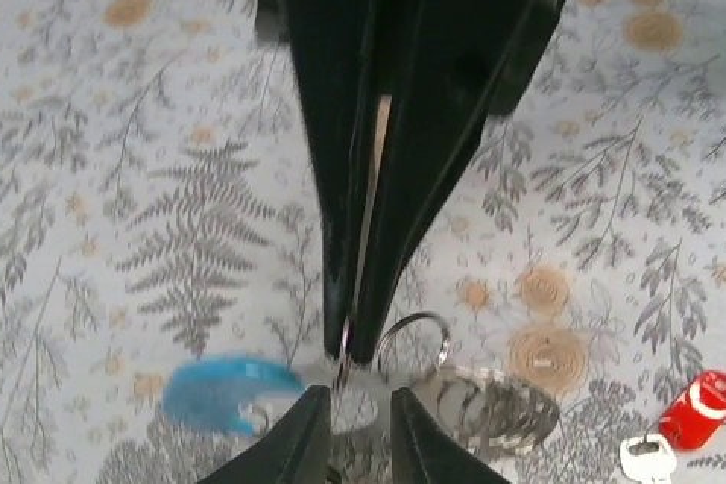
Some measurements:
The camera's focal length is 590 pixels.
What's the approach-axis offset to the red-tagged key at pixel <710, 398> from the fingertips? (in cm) 7.5
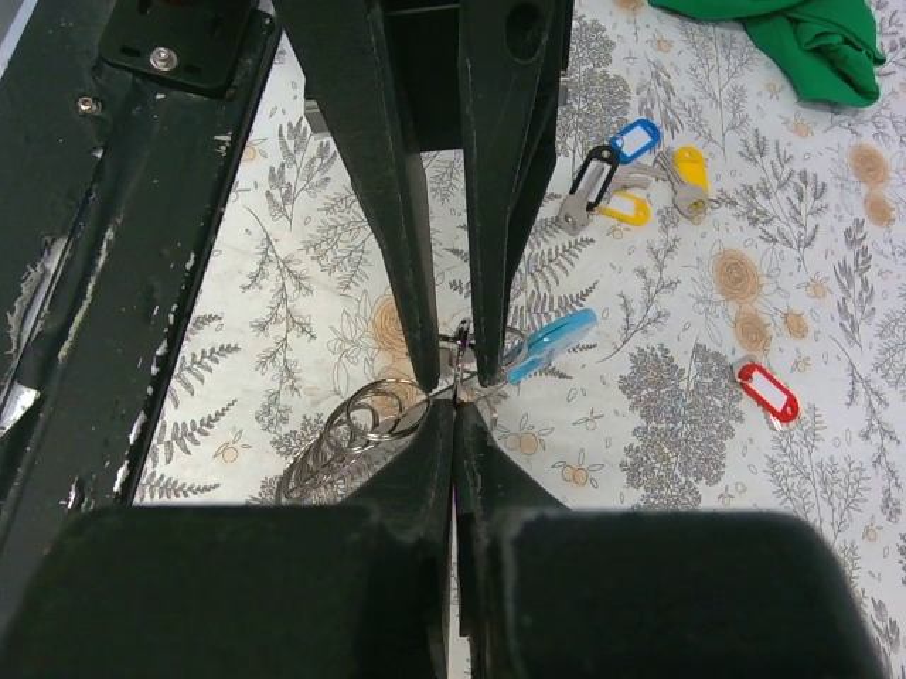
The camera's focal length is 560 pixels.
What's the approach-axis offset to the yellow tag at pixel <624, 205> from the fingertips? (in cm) 23.3
